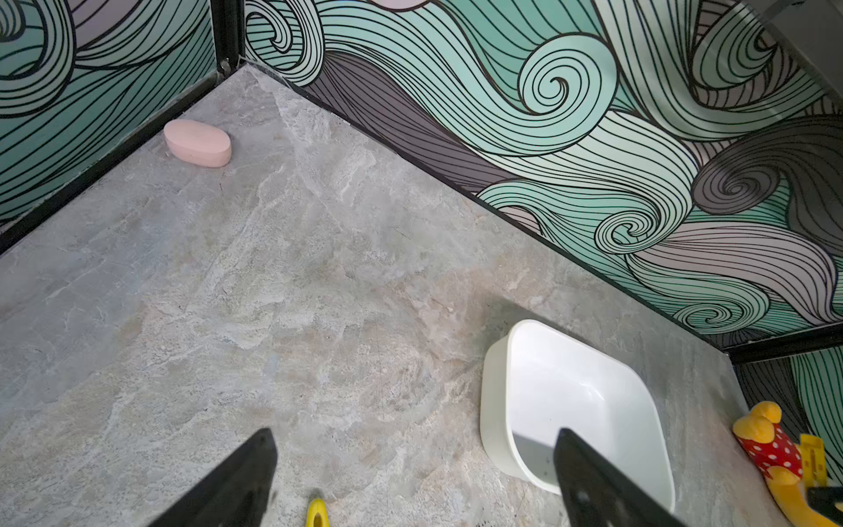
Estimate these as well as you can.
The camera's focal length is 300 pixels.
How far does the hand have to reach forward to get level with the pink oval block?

11 inches

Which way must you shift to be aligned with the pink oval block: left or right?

Left

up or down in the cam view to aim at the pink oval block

Up

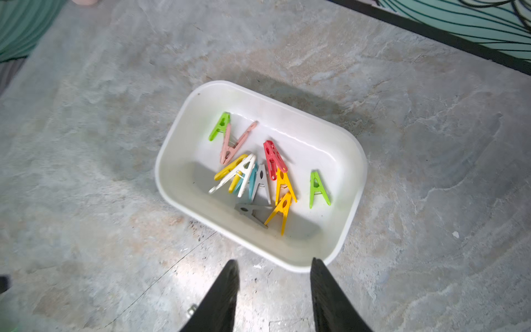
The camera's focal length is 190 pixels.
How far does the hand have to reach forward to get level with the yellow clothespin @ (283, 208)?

6 inches

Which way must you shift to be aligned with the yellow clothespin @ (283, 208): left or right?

Right

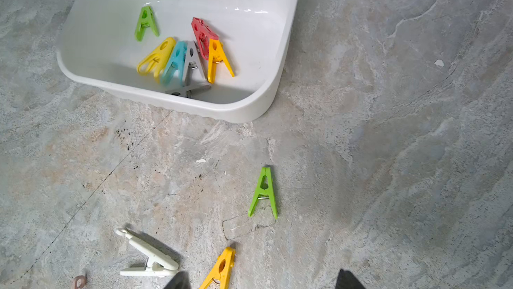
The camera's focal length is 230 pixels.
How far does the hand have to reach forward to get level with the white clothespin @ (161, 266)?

4 inches

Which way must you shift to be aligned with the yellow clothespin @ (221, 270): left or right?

Left

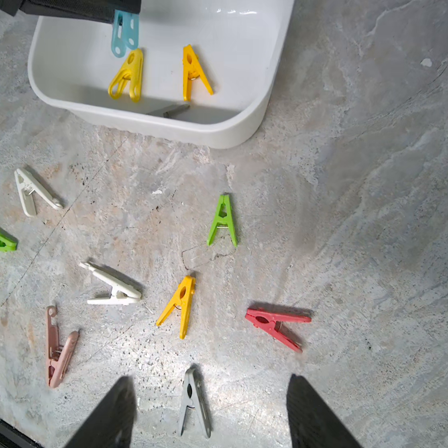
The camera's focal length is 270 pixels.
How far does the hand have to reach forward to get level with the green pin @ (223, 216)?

7 inches

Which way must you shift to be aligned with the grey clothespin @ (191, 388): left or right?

Left

